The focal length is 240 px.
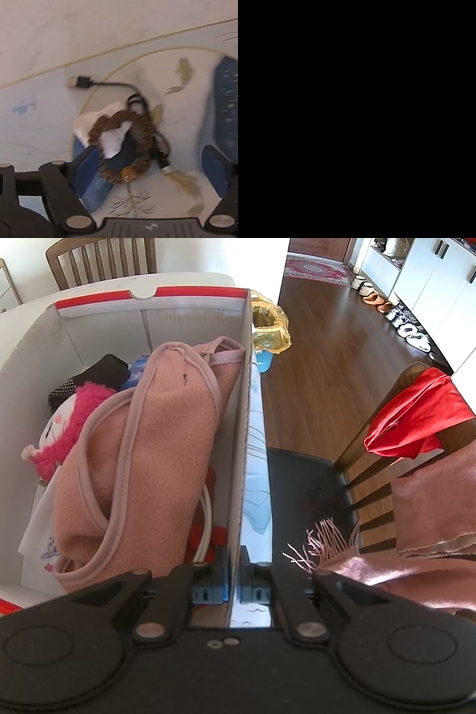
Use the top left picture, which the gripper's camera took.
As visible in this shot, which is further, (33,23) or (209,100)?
(33,23)

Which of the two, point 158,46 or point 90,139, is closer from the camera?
point 90,139

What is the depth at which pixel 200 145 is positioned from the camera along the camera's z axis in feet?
0.76

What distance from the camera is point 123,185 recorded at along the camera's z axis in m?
0.23

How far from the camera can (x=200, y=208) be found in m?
0.21

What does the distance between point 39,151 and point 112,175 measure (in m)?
0.09

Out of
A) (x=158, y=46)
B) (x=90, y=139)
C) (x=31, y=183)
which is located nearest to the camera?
(x=31, y=183)

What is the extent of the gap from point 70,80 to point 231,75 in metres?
0.19

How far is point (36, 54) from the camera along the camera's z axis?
31.0 centimetres

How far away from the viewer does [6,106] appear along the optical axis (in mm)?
284

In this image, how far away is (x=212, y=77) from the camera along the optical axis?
10.23 inches

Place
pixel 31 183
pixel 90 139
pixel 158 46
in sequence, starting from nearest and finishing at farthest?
pixel 31 183
pixel 90 139
pixel 158 46

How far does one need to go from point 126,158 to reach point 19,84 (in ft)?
0.55

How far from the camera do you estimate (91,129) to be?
0.726 feet

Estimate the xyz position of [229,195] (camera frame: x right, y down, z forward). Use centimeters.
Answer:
(3.6, 2.6, 7.2)

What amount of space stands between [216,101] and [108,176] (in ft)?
0.45

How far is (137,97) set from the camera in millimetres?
263

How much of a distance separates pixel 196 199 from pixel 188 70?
14.4 cm

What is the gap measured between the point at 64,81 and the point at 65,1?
154 mm

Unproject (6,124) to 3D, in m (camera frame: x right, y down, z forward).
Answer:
(-0.137, 0.009, 0.274)

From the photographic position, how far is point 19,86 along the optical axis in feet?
0.96

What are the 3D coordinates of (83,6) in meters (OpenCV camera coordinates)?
(-0.057, -0.166, 0.336)

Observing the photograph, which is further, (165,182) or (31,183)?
(165,182)
